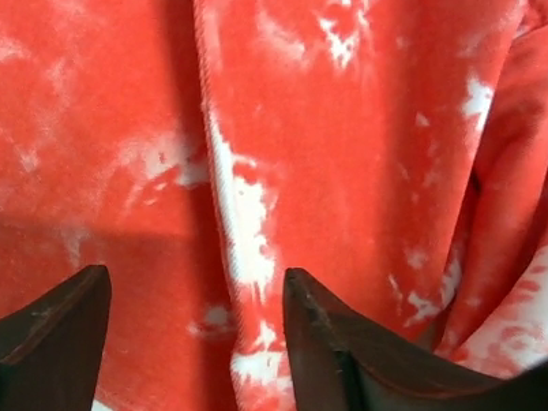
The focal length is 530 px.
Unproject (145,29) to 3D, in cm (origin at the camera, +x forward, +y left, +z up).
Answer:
(16.8, 4.1, 5.6)

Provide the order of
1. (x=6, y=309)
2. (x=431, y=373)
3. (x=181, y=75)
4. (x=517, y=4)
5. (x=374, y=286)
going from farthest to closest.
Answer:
(x=374, y=286), (x=517, y=4), (x=181, y=75), (x=6, y=309), (x=431, y=373)

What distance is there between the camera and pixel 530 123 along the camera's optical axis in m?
0.229

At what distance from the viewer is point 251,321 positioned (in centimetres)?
19.5

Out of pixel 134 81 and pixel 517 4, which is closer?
pixel 134 81

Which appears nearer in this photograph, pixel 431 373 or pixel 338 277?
pixel 431 373

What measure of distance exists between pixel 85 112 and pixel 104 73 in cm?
1.4

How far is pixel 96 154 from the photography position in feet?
0.540

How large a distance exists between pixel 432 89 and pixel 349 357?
0.155 m

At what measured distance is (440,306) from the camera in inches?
9.58

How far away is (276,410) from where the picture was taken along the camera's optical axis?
0.684 ft

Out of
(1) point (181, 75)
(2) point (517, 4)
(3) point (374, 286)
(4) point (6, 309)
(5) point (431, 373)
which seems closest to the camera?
(5) point (431, 373)

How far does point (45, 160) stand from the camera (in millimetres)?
159

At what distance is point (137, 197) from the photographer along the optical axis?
17.4 cm

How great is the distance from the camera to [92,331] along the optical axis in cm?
12.9

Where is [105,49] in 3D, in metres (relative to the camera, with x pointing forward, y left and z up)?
(0.162, 0.053, 0.048)

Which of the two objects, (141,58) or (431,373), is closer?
(431,373)

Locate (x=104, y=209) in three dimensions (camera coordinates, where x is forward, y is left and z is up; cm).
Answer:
(16.9, 5.5, -0.1)

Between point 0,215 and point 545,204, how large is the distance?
21.2 cm

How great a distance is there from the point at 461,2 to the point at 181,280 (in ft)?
0.471

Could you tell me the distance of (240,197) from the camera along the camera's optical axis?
7.38 inches

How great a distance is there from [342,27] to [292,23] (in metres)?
0.023

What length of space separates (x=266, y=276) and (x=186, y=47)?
86mm
